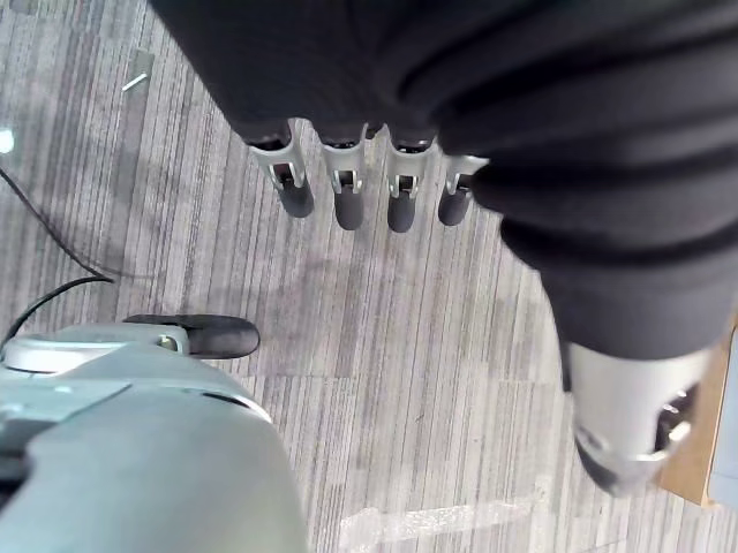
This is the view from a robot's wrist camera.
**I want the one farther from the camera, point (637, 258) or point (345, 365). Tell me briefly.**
Point (345, 365) is the farther one.

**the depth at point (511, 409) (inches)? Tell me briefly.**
Its depth is about 29.5 in.

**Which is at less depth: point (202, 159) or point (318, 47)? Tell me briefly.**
The closer one is point (318, 47).

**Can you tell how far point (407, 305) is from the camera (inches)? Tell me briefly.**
Roughly 26.0 in.

